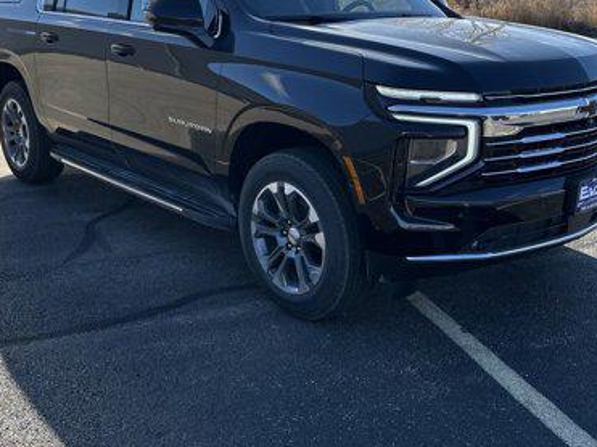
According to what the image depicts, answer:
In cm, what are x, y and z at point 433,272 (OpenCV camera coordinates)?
(59, 21, 335)

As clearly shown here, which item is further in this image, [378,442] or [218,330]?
[218,330]

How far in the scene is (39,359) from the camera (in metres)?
3.56

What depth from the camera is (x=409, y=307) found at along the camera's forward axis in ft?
13.2

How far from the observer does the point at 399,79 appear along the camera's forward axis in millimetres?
3195

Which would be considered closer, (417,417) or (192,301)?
(417,417)

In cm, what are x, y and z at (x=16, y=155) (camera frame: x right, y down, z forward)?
(-234, -57, 648)

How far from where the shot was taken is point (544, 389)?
322 cm

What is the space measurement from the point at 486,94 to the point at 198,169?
5.83 ft

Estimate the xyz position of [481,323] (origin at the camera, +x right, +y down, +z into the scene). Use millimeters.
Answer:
(909, 496, 3818)

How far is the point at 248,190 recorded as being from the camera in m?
3.94

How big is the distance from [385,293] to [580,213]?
1115 mm

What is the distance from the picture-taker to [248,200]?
3960 millimetres

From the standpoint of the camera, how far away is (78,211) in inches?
224

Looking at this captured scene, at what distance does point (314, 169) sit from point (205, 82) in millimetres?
922

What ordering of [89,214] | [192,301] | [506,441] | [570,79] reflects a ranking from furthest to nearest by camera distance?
[89,214] > [192,301] > [570,79] > [506,441]

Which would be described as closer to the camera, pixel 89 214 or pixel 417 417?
pixel 417 417

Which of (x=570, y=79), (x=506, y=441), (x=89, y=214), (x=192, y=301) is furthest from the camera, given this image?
(x=89, y=214)

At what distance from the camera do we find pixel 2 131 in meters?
6.61

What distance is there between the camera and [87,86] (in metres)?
5.12

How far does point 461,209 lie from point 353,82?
2.36ft

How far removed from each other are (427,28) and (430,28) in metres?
0.02

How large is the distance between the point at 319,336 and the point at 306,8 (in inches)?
71.1
